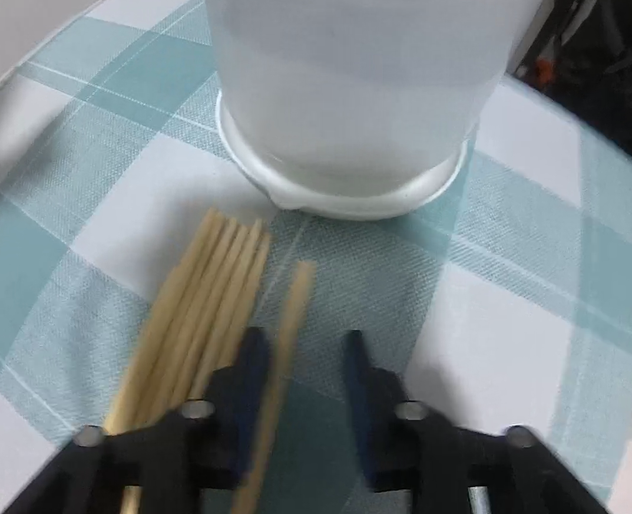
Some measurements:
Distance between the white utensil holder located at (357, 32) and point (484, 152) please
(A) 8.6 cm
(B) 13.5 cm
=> B
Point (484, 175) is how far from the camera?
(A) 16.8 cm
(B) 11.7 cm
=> A
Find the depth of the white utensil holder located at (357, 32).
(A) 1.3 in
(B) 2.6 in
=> B
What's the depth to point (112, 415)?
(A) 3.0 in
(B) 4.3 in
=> B
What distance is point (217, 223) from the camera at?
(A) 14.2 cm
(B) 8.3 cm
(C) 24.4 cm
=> A
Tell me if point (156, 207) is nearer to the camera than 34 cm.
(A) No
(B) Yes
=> B
